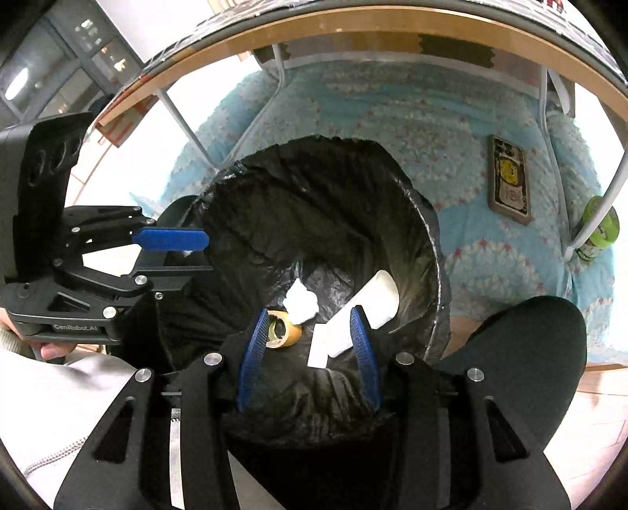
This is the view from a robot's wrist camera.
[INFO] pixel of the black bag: (325, 188)
